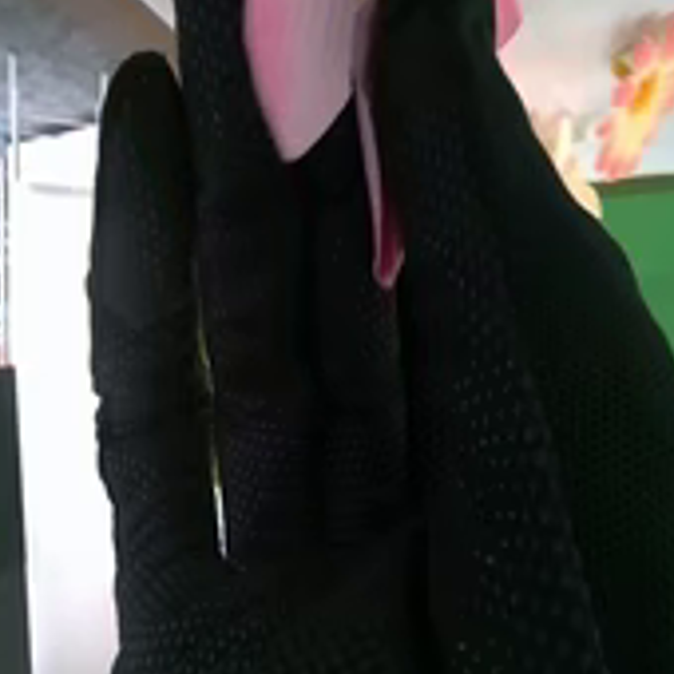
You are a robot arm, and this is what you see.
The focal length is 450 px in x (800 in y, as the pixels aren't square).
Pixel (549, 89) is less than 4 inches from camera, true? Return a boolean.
false
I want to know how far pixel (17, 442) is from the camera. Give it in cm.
That's 62.8 centimetres.
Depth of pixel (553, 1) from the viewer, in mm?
Pixel (553, 1) sits about 124 millimetres away.
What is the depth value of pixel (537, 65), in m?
0.158 metres from the camera.
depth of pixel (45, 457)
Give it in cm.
About 281.1 centimetres from the camera.
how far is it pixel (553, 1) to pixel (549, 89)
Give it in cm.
They're about 5.6 centimetres apart.
